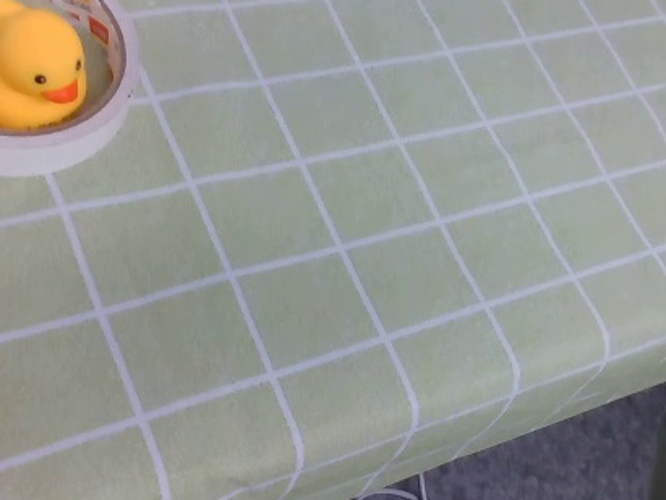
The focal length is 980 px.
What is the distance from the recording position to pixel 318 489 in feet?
1.187

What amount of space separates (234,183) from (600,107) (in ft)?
0.631

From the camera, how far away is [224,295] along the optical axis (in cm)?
34.6

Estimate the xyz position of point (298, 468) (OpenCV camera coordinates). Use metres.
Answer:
(-0.012, 0.075, 0.335)

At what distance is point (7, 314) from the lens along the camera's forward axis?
12.45 inches

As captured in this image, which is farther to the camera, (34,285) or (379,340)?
(379,340)

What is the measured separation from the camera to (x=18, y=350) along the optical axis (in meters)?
0.312

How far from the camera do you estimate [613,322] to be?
0.403 metres

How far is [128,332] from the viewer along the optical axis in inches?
12.88

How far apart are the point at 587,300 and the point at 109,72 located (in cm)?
21.2

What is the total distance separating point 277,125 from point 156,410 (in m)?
0.129

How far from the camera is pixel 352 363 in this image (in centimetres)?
35.1

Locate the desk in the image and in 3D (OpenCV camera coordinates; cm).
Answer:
(486, 240), at (6.3, -0.4, 40.0)

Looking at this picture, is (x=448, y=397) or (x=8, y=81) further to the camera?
(x=448, y=397)

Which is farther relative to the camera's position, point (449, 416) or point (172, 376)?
point (449, 416)

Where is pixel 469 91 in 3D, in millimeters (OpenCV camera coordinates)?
(61, -71, 437)

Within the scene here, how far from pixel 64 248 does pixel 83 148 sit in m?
0.036

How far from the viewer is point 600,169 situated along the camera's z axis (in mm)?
442
